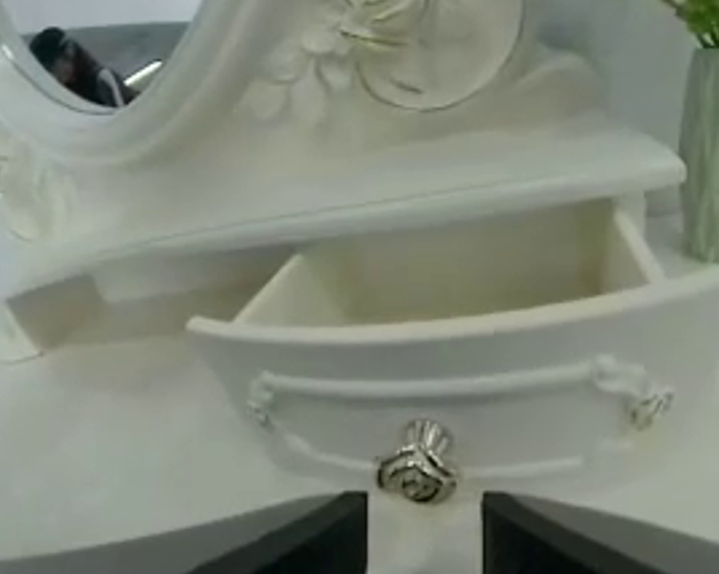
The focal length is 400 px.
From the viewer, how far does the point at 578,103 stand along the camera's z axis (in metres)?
0.213

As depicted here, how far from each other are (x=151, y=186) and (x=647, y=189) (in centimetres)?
38.5

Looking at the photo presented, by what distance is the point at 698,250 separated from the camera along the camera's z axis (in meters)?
0.192

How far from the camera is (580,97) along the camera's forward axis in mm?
211

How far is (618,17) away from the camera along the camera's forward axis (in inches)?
7.11

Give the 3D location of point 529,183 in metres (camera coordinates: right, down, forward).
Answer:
(0.062, -0.038, 0.138)

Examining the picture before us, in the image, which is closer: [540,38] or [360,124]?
[540,38]

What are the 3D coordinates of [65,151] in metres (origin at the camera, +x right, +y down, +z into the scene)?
(-0.310, -0.140, 0.376)

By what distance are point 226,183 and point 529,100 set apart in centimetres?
24.4

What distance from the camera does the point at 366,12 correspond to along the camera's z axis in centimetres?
21.6

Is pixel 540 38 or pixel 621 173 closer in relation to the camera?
pixel 621 173

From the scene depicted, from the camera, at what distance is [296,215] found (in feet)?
0.594

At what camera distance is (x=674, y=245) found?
0.712 feet

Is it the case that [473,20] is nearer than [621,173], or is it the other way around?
[621,173]

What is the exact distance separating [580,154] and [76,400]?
39.4cm

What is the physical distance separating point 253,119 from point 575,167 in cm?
24.2

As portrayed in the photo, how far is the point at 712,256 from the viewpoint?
187 mm
